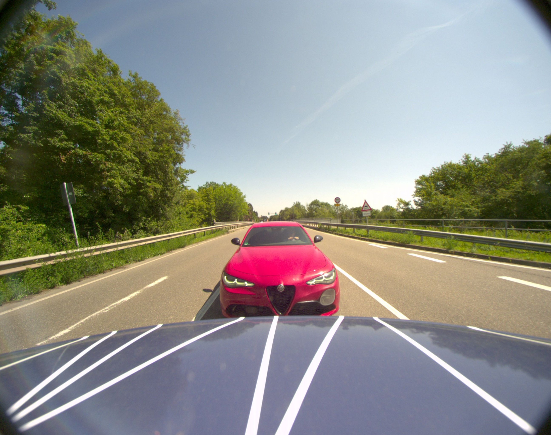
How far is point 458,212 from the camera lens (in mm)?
20000

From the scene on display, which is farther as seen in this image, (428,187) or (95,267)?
(428,187)

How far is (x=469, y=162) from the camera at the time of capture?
85.7 feet

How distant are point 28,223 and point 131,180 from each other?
451cm

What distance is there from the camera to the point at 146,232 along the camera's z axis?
44.5ft

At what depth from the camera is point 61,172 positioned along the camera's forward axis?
28.0 feet

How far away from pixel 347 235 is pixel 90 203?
51.9 ft

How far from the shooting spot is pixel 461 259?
273 inches

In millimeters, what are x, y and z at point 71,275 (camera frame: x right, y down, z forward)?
(-5298, 1447, 5001)

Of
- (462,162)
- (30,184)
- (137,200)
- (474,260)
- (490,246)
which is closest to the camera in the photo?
(474,260)

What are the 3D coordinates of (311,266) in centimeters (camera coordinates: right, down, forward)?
(57, 74, 310)

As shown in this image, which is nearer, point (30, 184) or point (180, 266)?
point (180, 266)

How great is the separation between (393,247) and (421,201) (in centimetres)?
2265

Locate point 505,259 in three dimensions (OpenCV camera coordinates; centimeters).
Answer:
(738, 128, 623)

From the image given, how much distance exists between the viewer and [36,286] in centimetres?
448

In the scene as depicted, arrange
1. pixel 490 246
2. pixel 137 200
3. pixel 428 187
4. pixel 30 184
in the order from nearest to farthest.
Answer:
pixel 490 246, pixel 30 184, pixel 137 200, pixel 428 187

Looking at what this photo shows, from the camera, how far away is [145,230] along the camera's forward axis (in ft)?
46.9

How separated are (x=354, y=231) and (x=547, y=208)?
47.4 feet

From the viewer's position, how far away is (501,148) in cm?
2174

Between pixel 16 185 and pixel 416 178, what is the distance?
131 ft

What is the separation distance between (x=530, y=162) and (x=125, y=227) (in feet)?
111

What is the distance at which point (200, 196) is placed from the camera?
59.0 metres

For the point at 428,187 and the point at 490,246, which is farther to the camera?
the point at 428,187
